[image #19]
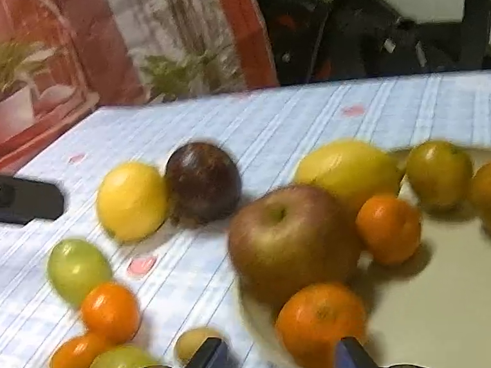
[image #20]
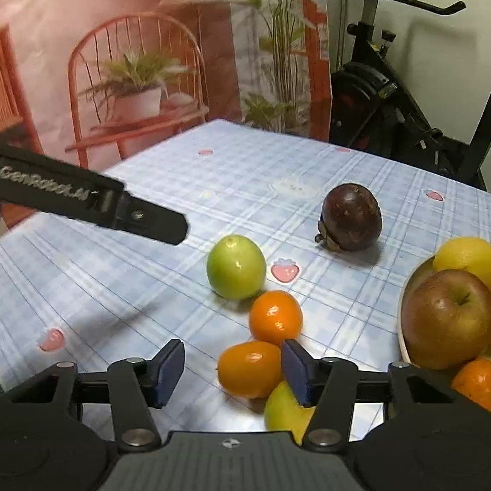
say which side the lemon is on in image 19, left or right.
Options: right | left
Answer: right
